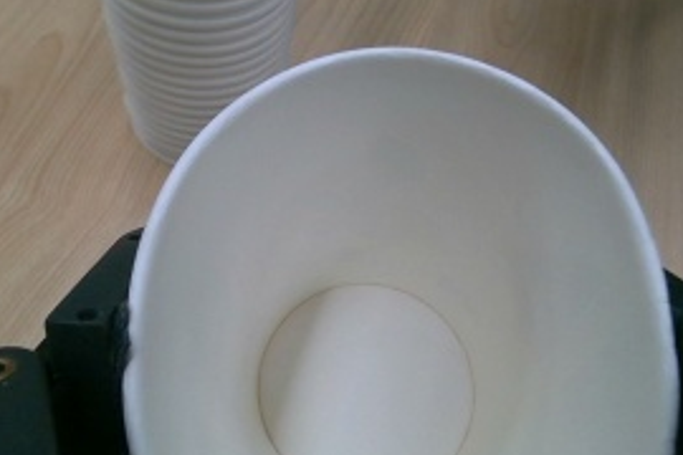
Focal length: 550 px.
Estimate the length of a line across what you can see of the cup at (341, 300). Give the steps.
True size ~ 7.0 cm
Edge pixels: (130, 300), (664, 300)
Size in the image = 664 - 130 = 534 px
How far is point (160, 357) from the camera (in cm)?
7.7
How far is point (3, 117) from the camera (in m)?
0.253
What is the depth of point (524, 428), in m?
0.090
